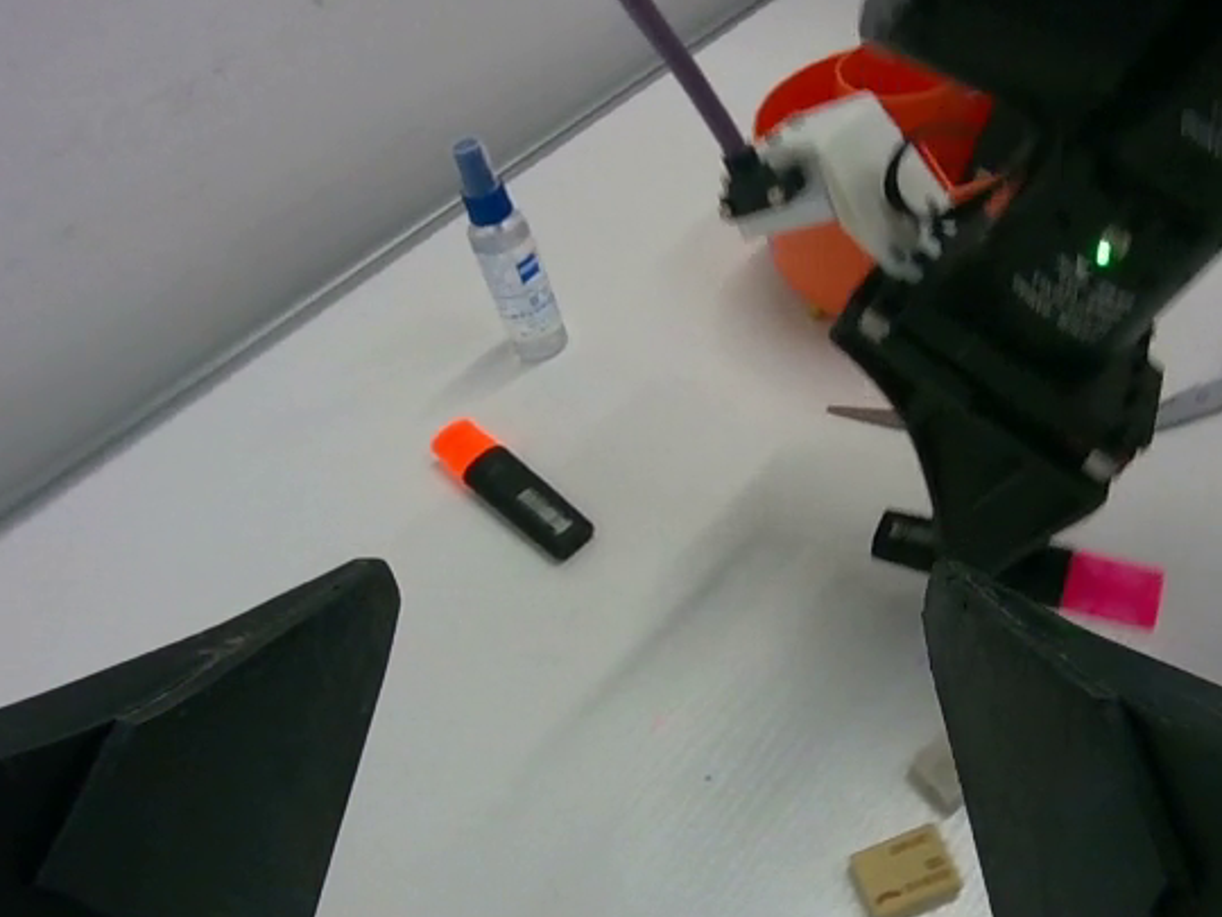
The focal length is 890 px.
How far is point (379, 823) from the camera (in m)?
0.346
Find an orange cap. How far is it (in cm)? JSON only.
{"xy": [460, 442], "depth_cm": 44.9}
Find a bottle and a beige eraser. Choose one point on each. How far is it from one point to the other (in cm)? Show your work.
Bottle: at (498, 234), depth ≈ 44.1 cm
Beige eraser: at (906, 877), depth ≈ 29.5 cm
Gap across the image ≈ 30.6 cm
Depth gap = 44.1 - 29.5 = 14.6 cm
Distance = sqrt(gap across the image^2 + depth gap^2) = sqrt(30.6^2 + 14.6^2) = 33.9 cm
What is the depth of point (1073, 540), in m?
0.378
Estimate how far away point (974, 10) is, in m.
0.188
